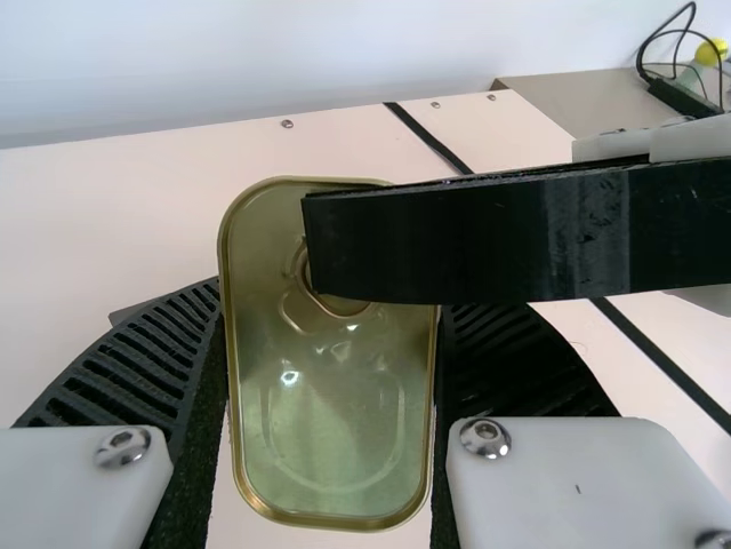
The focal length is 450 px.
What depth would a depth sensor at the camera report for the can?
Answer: Depth: 0.115m.
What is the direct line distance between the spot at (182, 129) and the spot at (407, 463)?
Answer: Roughly 0.455m in a straight line.
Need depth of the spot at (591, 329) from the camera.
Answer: It's about 0.454m away.
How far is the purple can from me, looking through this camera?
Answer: No purple can in view, so I can't say.
